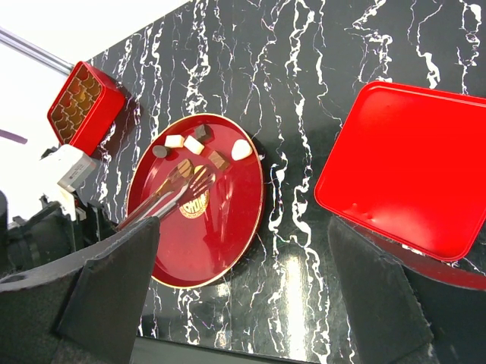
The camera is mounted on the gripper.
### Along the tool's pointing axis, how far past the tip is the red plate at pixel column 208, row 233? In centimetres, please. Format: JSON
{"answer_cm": 17.8}

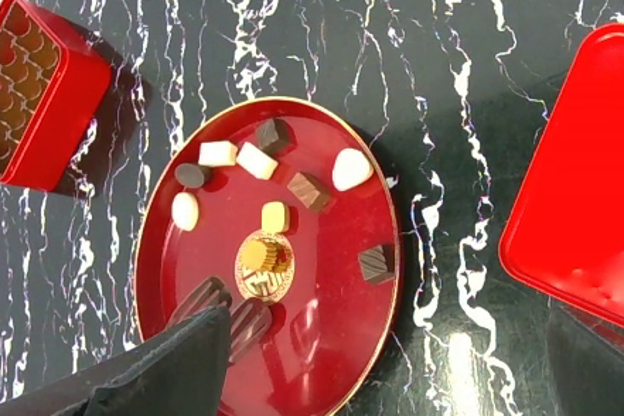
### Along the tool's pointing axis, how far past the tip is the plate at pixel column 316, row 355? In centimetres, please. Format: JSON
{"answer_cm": 15.0}

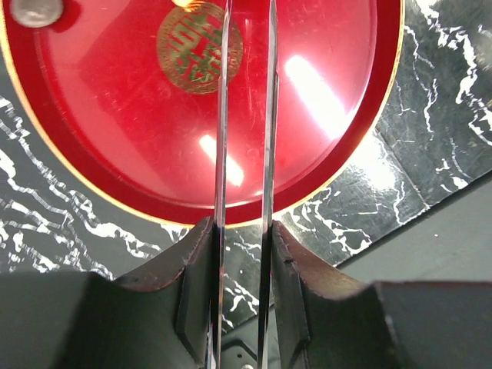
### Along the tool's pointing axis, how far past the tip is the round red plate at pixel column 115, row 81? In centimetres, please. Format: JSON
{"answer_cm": 15.4}

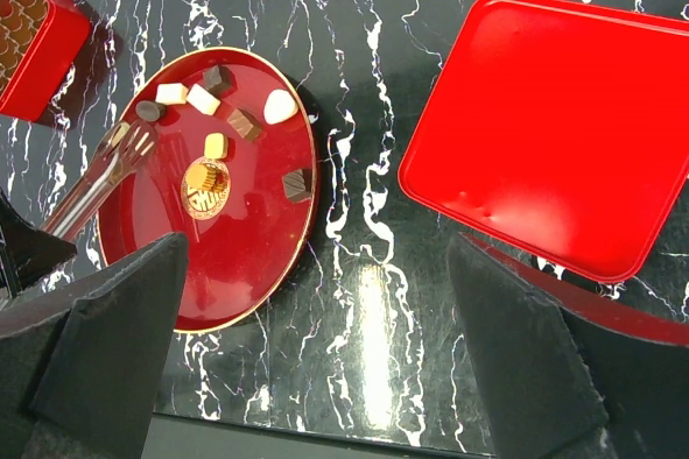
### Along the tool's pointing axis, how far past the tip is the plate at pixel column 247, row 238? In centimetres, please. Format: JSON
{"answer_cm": 17.6}

